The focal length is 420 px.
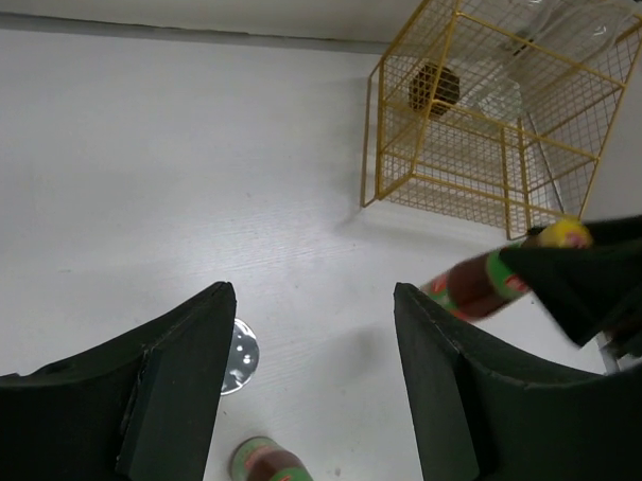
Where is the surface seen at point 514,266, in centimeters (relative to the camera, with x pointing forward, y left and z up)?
(28.7, -13.6, -1.8)

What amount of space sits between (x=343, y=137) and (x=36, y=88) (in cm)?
35.6

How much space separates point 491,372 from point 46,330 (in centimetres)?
43.5

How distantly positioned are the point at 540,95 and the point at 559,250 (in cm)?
55.9

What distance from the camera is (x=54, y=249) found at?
410 millimetres

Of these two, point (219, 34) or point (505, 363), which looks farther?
point (219, 34)

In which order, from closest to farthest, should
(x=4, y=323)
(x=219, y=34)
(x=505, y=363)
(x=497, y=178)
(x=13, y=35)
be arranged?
(x=505, y=363), (x=4, y=323), (x=13, y=35), (x=219, y=34), (x=497, y=178)

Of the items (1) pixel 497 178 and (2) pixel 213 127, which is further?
(1) pixel 497 178

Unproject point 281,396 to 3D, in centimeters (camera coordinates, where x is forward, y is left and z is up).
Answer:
(44.7, 4.2, -16.9)

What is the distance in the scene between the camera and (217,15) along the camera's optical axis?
0.533 m

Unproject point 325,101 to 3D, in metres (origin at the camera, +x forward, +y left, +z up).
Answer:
(0.575, -0.006, 0.193)

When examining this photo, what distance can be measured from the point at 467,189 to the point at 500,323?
0.666 ft

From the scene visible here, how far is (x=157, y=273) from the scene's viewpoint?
1.436 feet

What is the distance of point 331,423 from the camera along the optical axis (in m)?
0.458

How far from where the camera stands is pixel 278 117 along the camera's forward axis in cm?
54.2

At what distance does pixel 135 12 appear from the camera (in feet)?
1.636

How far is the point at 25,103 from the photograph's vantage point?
0.438 m

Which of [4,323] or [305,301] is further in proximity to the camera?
[305,301]

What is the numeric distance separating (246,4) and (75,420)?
0.576 m

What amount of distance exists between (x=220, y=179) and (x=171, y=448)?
1.399 feet

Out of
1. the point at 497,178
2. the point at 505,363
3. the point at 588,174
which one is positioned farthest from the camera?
the point at 588,174

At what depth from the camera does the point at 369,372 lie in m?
0.490

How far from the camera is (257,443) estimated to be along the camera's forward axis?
39.8 centimetres
